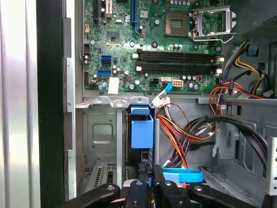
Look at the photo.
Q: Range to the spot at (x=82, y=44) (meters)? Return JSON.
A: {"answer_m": 0.283}
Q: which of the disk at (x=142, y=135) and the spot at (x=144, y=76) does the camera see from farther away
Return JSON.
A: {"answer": "spot at (x=144, y=76)"}
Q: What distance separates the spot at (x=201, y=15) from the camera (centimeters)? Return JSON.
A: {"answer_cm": 30.4}
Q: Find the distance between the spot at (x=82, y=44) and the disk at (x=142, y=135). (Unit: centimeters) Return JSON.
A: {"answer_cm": 20.2}
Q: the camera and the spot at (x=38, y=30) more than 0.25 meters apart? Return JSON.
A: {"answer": false}
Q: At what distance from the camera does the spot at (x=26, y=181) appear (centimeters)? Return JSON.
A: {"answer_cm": 30.6}
